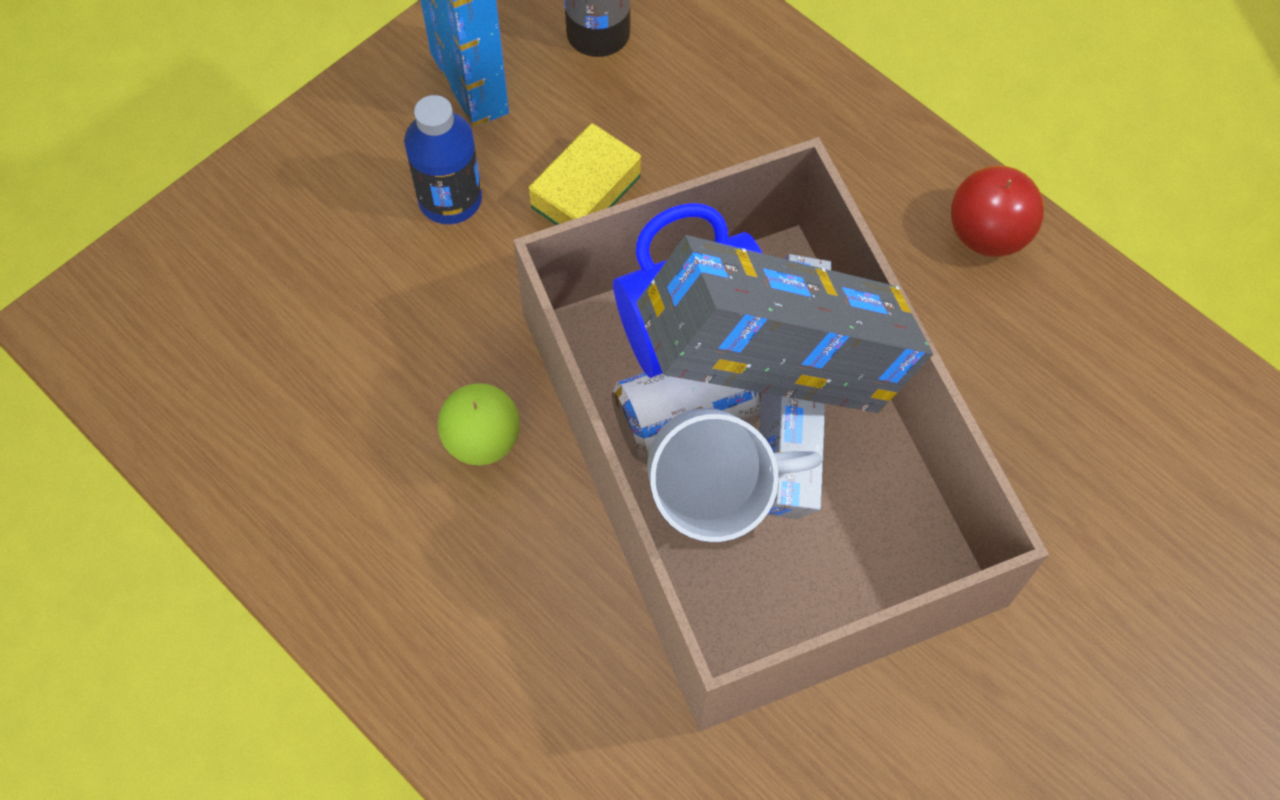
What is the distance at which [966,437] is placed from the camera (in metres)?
1.077

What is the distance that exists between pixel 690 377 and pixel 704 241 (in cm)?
9.3

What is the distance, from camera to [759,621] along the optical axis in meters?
1.123

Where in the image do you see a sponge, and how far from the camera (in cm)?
[585,177], 125.9 cm

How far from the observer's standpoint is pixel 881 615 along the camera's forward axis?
1005 millimetres

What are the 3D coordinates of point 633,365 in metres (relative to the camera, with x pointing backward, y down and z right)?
(-1.216, -0.029, -0.005)

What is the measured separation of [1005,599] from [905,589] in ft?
0.250

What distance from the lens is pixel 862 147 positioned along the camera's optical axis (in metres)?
1.316

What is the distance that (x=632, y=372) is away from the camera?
121.4 cm

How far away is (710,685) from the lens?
38.69 inches

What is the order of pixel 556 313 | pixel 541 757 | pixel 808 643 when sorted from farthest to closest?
pixel 556 313 > pixel 541 757 > pixel 808 643

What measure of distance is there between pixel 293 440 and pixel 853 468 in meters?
0.453

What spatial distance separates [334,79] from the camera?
52.86 inches

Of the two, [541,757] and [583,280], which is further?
[583,280]

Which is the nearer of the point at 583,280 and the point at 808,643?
the point at 808,643

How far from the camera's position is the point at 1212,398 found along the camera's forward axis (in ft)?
3.975

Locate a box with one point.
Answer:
(780,327)

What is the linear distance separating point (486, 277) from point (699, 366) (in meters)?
0.321

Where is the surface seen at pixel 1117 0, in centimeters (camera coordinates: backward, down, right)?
(-229.0, -62.4, 74.6)
